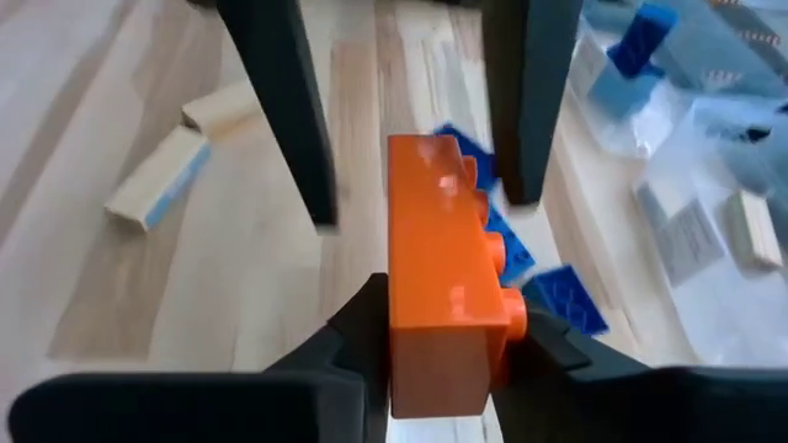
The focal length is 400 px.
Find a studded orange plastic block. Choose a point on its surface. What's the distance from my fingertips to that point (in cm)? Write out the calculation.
Where the fingertips would meet: at (439, 293), depth ≈ 10.9 cm
Studded orange plastic block: at (456, 315), depth ≈ 6.7 cm
Forward = object depth − fingertip depth = 6.7 − 10.9 = -4.2 cm
Right of the fingertips ≈ -0.1 cm
Down from the fingertips ≈ -0.3 cm
Straight-line distance = √(forward² + right² + down²) = √((-4.2)² + (-0.1)² + (-0.3)²) = 4.2 cm
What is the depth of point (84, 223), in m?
0.242
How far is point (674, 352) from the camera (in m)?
0.275
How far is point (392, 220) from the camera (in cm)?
8.7
